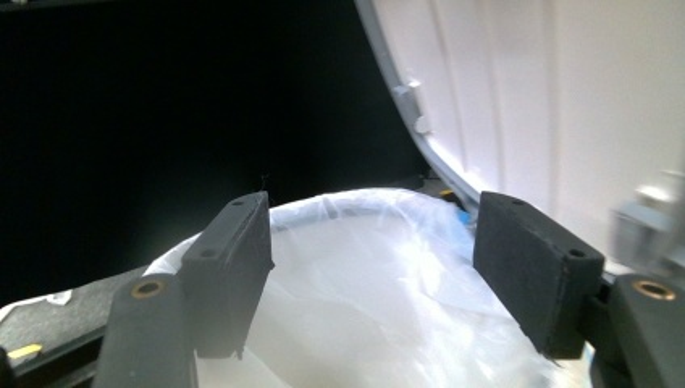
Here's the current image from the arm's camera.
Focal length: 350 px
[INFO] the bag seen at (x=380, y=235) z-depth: 10.5 in.
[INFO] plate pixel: Not in the image.
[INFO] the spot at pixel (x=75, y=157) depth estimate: 36.9 in.
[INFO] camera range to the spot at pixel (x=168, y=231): 43.2 in.
